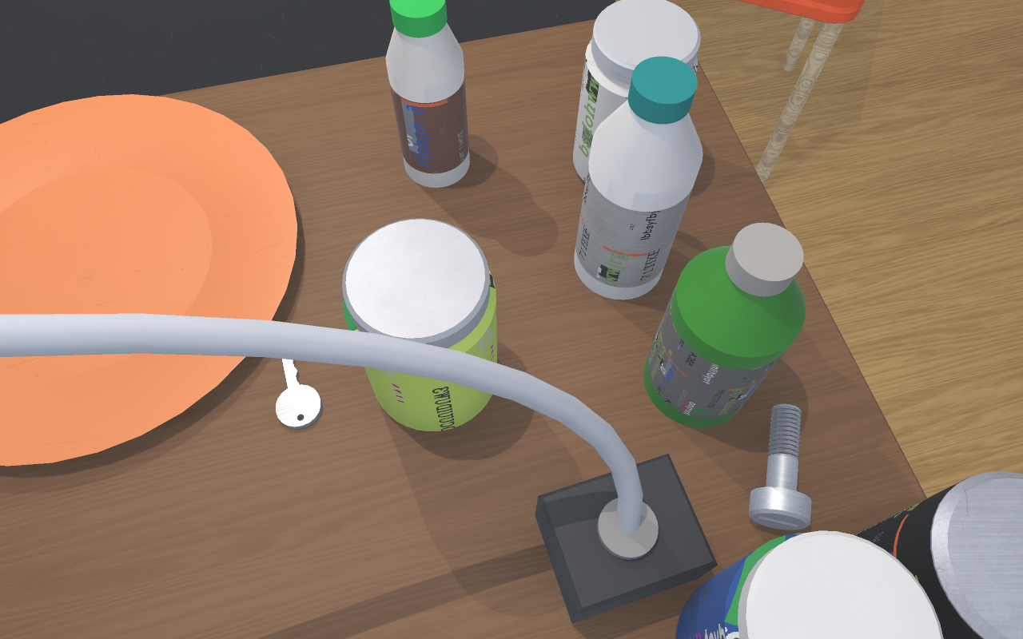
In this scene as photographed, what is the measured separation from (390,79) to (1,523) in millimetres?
323

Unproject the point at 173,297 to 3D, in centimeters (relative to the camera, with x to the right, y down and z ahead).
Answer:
(-20.8, -1.4, 45.6)

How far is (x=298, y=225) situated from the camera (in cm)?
48.7

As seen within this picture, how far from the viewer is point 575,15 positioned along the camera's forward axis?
29.09 inches

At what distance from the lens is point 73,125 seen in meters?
0.51

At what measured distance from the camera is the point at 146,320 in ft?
0.66

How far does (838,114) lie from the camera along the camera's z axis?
1.64 meters

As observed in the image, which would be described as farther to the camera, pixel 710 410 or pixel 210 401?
pixel 210 401

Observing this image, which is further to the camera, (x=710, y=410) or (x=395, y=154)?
(x=395, y=154)

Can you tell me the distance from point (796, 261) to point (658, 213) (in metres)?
0.09

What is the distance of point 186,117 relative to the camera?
51.3cm

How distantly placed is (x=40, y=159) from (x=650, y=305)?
418mm

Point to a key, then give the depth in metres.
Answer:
(297, 401), 0.425 metres

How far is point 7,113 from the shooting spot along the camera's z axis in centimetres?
67.0

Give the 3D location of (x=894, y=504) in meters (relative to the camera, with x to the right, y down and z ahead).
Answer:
(0.210, 0.101, 0.405)

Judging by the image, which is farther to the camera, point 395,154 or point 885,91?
point 885,91

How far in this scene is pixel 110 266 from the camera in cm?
46.6

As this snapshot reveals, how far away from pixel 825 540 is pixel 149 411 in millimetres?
348
